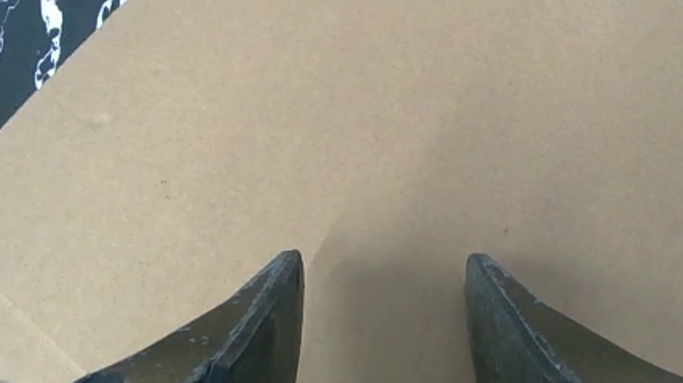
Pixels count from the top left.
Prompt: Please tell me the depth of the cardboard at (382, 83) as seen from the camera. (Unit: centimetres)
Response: 18.1 centimeters or so.

